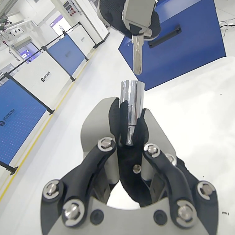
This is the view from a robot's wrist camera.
I'd like the distance from the camera to the lock at [132, 91]. I need it in cm. -> 11.2
How much extra distance from the camera does point [17, 178] have compared with point [140, 5], in cm? -> 229.3
Could you tell me how far apart point [140, 5] and the lock at [132, 91] really are, in cm? -> 6.7
Q: distance between point [0, 58] and point [155, 135], in cm? -> 617.0
Guess how far point [0, 58] is from the lens. I need it in cm. -> 469.3
dist point [159, 89] to point [14, 172], in cm? -> 301.4
is point [14, 172] closer than 110 centimetres to the camera
(Y/N) -> N
Which one is more distant from the lens: point [159, 89] or point [155, 135]? -> point [159, 89]
